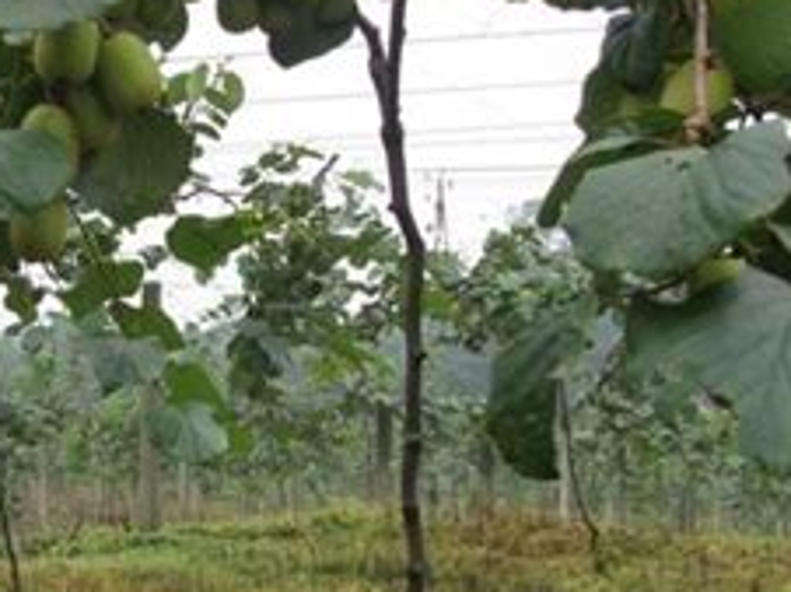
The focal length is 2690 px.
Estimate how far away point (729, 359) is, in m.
1.535
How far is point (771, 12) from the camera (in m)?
1.707
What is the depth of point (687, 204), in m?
1.545
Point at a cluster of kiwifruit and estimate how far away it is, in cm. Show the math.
Location: (82, 110)
Edge pixels: (29, 260), (113, 29)
Span in pixels = √((113 − 29)² + (260 − 29)²) = 246 px
Real span ≈ 17.0 cm
Depth = focal length × real span / span in pixels = 2690 × 17.0 / 246 = 185.9 cm
